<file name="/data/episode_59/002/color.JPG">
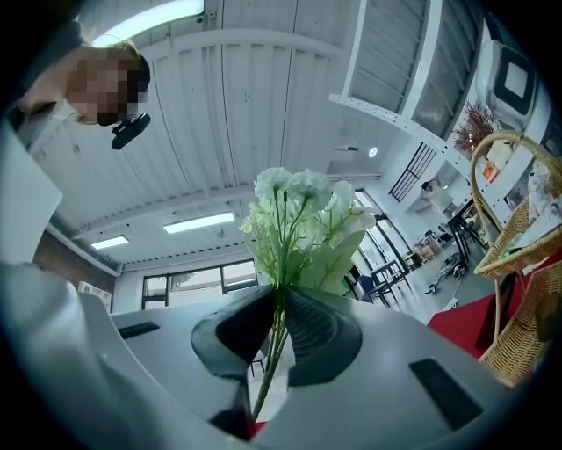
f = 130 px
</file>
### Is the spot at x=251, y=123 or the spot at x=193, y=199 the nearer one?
The spot at x=251, y=123 is the nearer one.

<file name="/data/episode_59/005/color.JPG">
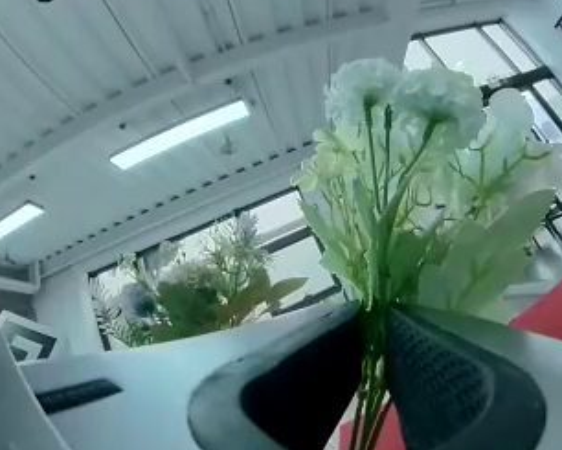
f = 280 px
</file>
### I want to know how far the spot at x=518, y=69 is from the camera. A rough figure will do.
Roughly 3.4m from the viewpoint.

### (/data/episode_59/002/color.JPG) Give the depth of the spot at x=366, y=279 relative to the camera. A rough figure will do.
Depth: 2.6m.

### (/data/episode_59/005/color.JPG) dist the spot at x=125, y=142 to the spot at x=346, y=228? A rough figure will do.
I'd say 3.1m.

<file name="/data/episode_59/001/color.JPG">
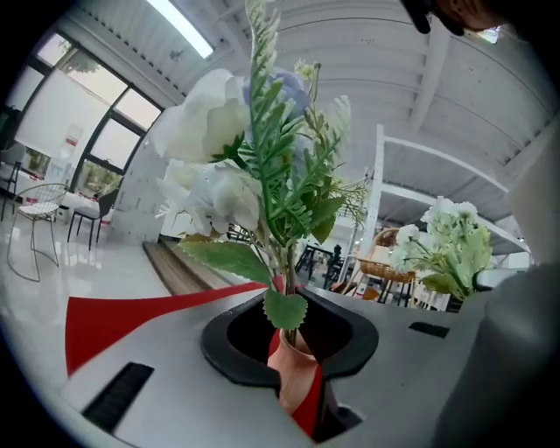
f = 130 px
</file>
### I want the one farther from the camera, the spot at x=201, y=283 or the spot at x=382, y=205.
The spot at x=201, y=283 is the farther one.

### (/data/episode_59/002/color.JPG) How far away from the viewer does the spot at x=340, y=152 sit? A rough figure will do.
It's roughly 4.3m from the lens.

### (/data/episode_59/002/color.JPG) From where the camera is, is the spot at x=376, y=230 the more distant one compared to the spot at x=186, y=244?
yes

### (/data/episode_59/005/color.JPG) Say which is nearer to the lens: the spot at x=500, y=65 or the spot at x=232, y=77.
The nearer one is the spot at x=232, y=77.

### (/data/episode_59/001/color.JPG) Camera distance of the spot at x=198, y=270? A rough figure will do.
The depth is 1.5m.

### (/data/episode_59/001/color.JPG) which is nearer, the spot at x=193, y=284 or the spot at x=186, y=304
Closer: the spot at x=186, y=304

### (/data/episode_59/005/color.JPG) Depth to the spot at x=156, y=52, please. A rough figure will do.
1.8m or so.

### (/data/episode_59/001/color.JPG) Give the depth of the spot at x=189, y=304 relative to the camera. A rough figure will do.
I'd say 0.2m.

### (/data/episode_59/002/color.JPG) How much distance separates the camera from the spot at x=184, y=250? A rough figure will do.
Approximately 3.0m.

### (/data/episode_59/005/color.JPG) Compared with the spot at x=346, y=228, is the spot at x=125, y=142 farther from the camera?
yes

